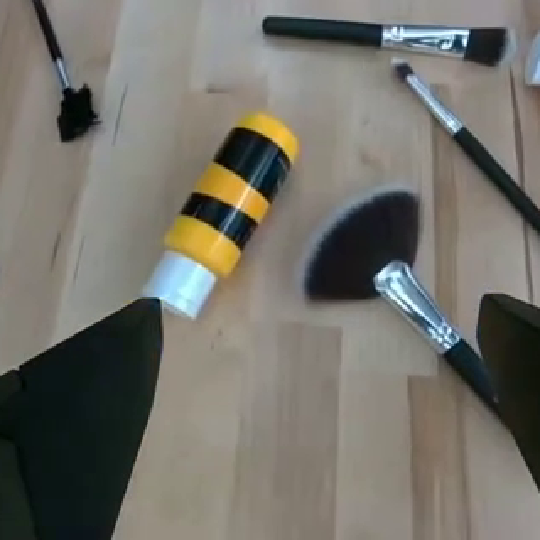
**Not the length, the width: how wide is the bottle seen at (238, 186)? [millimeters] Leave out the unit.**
31

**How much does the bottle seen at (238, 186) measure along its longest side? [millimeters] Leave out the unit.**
98

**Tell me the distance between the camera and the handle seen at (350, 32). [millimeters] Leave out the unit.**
300

